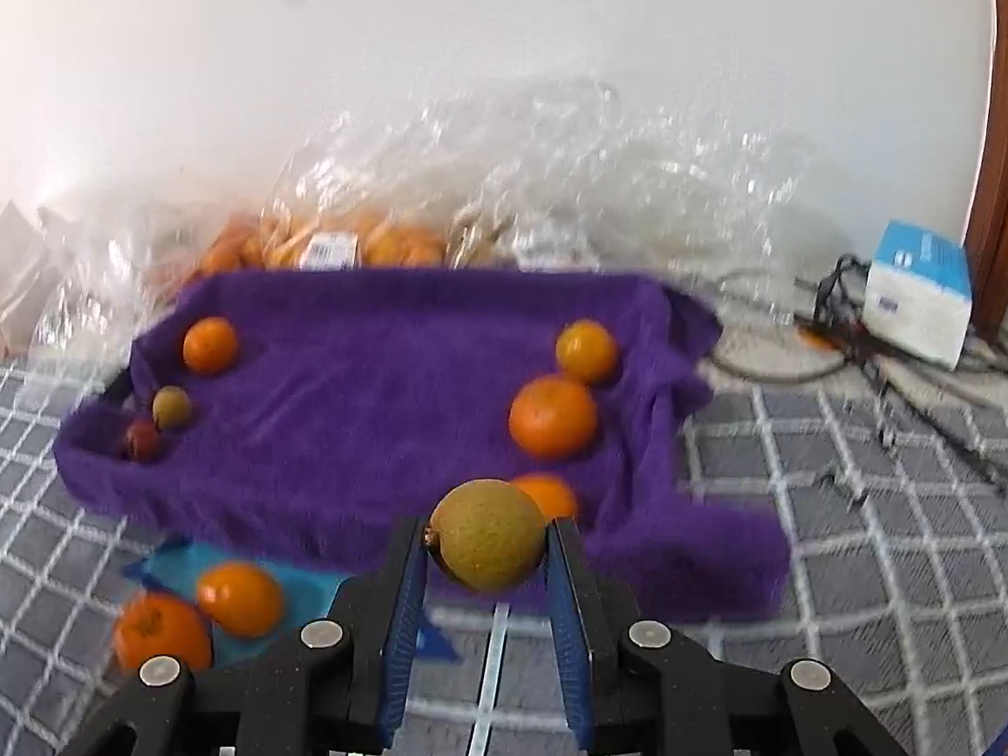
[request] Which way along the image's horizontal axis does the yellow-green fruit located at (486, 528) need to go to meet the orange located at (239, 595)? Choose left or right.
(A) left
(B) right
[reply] A
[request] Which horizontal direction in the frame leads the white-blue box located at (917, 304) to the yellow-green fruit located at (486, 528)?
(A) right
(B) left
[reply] B
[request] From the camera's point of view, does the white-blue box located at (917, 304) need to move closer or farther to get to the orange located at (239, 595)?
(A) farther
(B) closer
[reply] B
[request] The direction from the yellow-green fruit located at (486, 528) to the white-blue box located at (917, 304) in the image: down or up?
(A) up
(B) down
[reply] A
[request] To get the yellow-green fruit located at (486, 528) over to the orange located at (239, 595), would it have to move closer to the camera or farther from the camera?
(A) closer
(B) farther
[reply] B
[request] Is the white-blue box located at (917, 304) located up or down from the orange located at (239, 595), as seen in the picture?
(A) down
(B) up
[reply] B
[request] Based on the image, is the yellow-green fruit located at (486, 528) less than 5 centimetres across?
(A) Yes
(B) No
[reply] A
